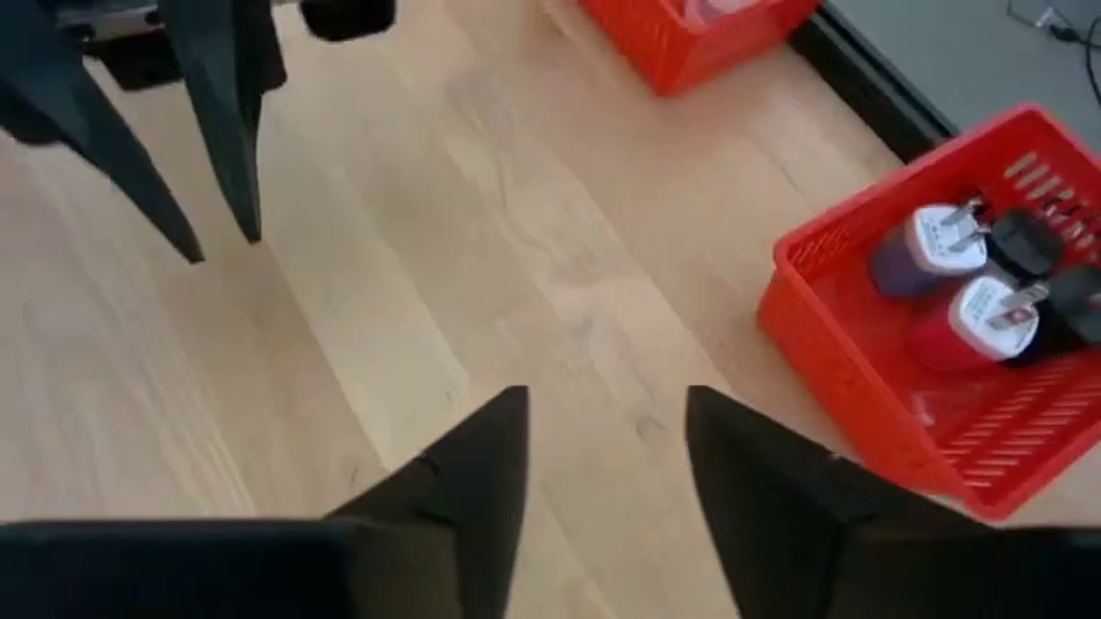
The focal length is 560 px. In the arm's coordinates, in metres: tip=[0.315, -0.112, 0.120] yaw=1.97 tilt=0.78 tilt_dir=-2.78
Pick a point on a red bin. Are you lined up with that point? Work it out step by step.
Red bin: pixel (972, 437)
Where the gripper would land if it went straight down: (569, 485)
Error right in the picture ≈ 0.162 m
Error up in the picture ≈ 0.018 m
Picture right, in the arm's axes = (cos(yaw), sin(yaw)) = (cos(1.97), sin(1.97)) = (-0.389, 0.921)
Picture up, in the arm's axes = (-sin(yaw), cos(yaw)) = (-0.921, -0.389)
Move = error right × picture right + error up × picture up = 0.162 × (-0.389, 0.921) + 0.018 × (-0.921, -0.389) = (-0.080, 0.142) m
Target = tip + move = (0.315, -0.112) + (-0.080, 0.142) = (0.235, 0.030) m
Distance to move = √((-0.080)² + 0.142²) = 0.163 m
Lined up (within 0.02 m)? 0.163 ≥ 0.02, so no
